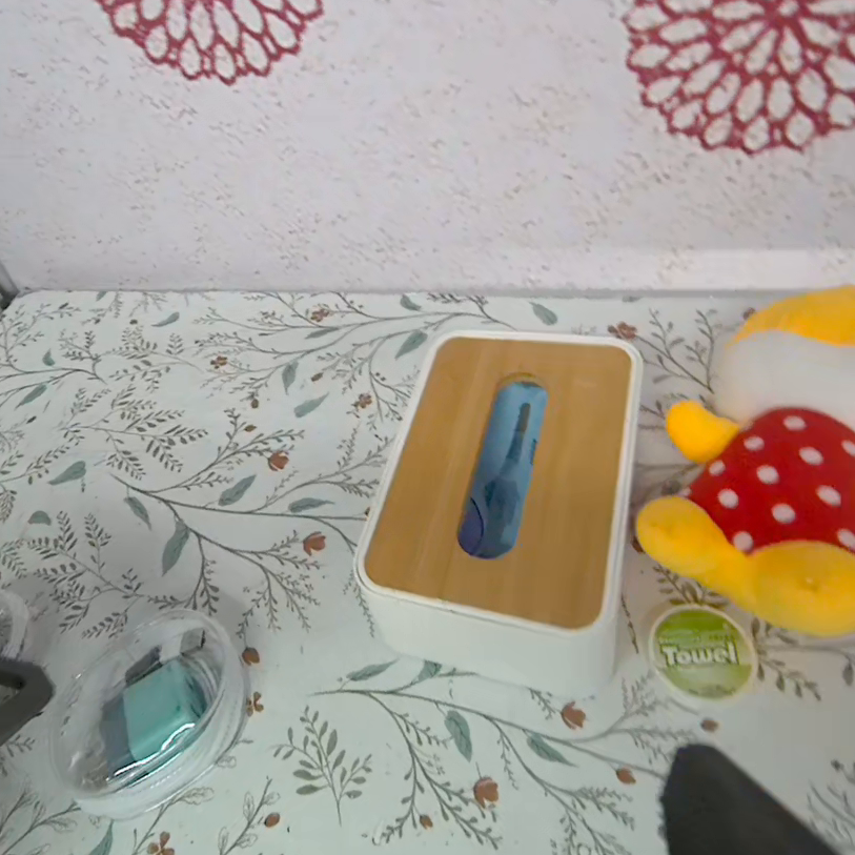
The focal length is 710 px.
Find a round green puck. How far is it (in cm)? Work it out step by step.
Position in the image: (704, 652)
Endpoints: (688, 696), (717, 610)
Size in the image = √((717 - 688)² + (696 - 610)²) = 91 px
True size ≈ 4.2 cm
Distance from the camera = focal length × true size / size in the image = 710 × 4.2 / 91 = 32.8 cm
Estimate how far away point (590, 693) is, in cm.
34.1
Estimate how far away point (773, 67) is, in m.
0.43
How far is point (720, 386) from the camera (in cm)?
40.0
